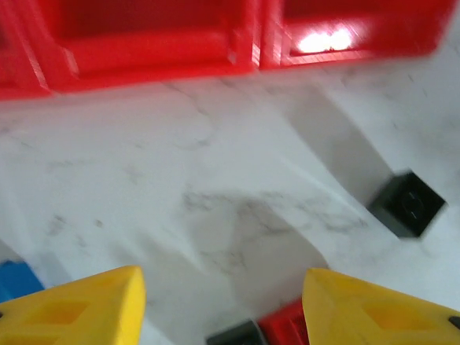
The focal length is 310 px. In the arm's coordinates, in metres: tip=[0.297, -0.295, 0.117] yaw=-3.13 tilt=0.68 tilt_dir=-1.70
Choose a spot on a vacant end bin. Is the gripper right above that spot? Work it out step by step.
Vacant end bin: at (95, 43)
Spot straight below the gripper: (206, 258)
Gap right in the image: about -0.065 m
Gap up in the image: about 0.115 m
Image right, in the arm's axes = (cos(yaw), sin(yaw)) = (cos(-3.13), sin(-3.13)) = (-1.000, -0.012)
Image up, in the arm's axes = (-sin(yaw), cos(yaw)) = (0.012, -1.000)
Move = gap right * image right + gap up * image up = -0.065 * (-1.000, -0.012) + 0.115 * (0.012, -1.000) = (0.066, -0.114) m
Target = tip + move = (0.297, -0.295) + (0.066, -0.114) = (0.363, -0.409) m
Length of the move = sqrt(0.066^2 + (-0.114)^2) = 0.132 m
Lined up (within 0.02 m)? 0.132 >= 0.02, so no
